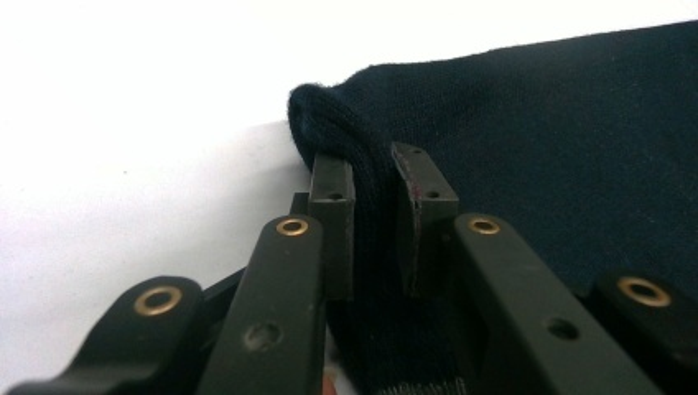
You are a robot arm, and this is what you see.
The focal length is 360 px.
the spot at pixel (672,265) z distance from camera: 117 mm.
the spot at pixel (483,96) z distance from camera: 138 mm.
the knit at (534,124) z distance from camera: 139 mm.
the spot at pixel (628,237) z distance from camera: 120 mm.
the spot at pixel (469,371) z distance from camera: 65 mm.
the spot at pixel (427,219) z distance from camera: 79 mm.
